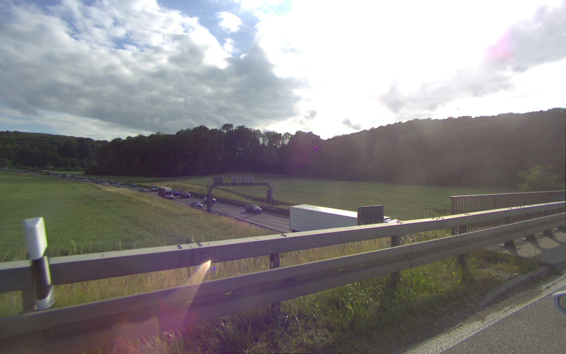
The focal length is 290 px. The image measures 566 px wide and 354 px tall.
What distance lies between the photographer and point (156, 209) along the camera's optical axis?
150 ft

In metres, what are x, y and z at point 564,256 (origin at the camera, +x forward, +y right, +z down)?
(5.61, 5.39, 1.43)

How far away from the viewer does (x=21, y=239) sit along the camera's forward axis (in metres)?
24.1

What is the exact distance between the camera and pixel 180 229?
102 feet

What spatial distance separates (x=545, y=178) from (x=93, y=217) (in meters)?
57.3

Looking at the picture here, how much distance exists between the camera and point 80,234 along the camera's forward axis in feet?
89.4

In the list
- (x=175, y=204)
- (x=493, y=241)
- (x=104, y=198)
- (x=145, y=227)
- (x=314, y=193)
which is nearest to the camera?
(x=493, y=241)

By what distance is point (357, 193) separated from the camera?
74.9 metres

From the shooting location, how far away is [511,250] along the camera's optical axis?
5.64 metres

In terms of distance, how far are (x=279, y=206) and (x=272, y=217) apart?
788 centimetres

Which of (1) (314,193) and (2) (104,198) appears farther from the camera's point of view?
(1) (314,193)

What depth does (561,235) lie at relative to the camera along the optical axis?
6.91 meters

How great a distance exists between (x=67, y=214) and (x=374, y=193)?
6313cm

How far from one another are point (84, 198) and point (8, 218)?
24857 mm

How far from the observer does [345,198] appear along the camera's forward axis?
215 ft

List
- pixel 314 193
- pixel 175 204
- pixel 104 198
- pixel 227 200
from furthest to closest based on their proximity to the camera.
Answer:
pixel 314 193
pixel 227 200
pixel 104 198
pixel 175 204

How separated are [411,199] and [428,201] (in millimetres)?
4191

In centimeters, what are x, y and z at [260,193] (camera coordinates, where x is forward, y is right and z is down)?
(7407, -636, 361)

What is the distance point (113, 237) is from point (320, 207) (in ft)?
69.2

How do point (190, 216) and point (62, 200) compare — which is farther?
point (62, 200)

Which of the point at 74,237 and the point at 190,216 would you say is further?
the point at 190,216

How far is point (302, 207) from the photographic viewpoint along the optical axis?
36241mm

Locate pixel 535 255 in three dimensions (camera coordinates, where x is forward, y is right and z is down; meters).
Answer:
(5.36, 4.62, 1.35)
